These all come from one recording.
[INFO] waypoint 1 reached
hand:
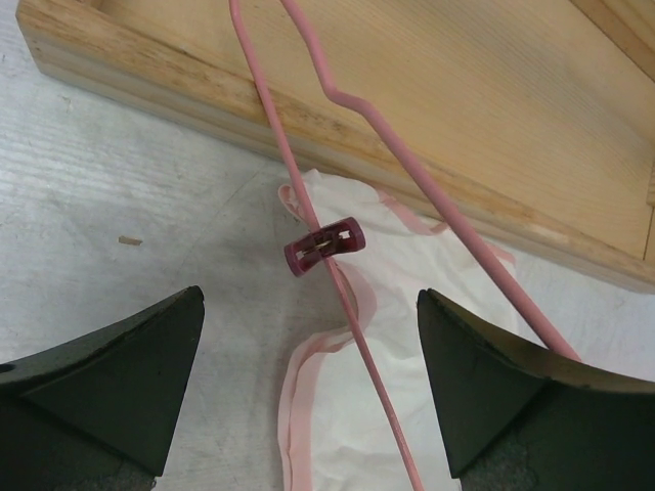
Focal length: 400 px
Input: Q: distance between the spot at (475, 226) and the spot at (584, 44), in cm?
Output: ~22.2 cm.
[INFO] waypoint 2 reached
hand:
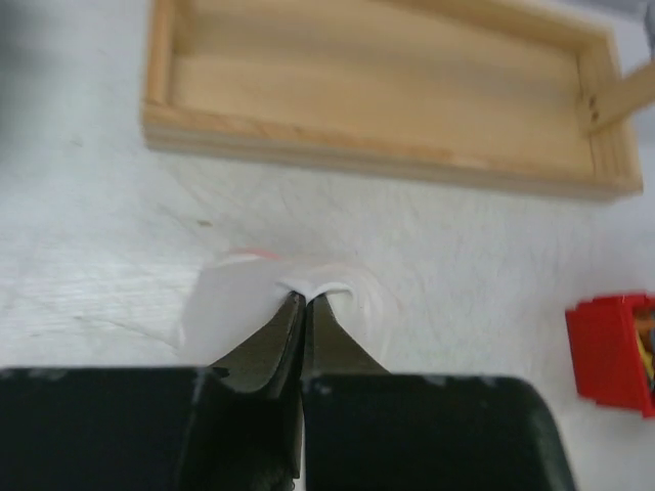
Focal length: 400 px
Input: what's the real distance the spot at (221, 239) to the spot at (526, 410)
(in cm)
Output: ~34.3 cm.
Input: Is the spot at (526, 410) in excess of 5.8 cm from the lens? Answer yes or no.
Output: No.
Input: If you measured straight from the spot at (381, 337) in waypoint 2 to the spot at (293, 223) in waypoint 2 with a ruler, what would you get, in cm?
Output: ~13.6 cm.
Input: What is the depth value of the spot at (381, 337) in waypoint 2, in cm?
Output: ~38.4 cm.
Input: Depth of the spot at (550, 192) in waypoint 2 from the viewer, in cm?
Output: ~48.0 cm.
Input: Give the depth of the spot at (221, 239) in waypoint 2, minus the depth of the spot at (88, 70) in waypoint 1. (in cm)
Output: 20.1 cm.
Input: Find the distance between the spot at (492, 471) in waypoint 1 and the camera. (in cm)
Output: ~8.4 cm.
